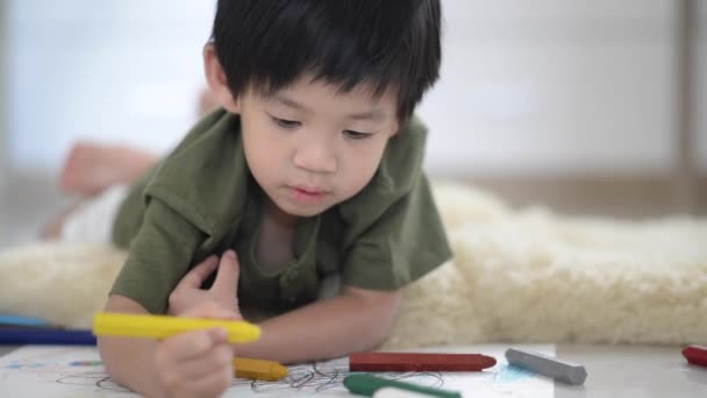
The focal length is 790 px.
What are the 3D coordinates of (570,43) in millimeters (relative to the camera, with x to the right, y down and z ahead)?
(662, -474, 2424)

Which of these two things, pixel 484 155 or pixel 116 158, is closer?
pixel 116 158

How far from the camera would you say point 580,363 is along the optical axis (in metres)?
0.77

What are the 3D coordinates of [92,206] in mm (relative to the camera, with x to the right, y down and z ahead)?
(-429, 12, 1305)

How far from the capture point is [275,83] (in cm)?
73

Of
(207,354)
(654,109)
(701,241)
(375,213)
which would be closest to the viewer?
(207,354)

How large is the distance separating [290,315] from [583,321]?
33 cm

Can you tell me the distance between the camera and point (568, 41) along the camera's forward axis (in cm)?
242

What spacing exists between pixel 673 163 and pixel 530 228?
4.38 feet

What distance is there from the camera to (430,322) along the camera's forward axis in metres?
0.91

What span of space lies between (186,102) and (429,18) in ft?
6.09

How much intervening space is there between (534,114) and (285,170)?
183 cm

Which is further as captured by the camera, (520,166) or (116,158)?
(520,166)

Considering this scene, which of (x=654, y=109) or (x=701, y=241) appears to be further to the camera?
(x=654, y=109)

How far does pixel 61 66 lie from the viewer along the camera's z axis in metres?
2.54

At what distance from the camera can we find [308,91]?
28.0 inches

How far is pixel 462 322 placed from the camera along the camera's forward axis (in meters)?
0.91

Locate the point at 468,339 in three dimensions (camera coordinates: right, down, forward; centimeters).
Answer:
(13, 16, 90)

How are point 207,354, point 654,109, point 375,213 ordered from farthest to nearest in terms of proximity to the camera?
point 654,109 > point 375,213 > point 207,354

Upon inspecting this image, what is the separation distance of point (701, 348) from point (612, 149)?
5.87ft

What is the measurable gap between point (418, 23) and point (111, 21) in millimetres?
1987

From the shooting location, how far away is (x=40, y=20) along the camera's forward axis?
8.27ft

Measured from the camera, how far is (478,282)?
0.95 metres
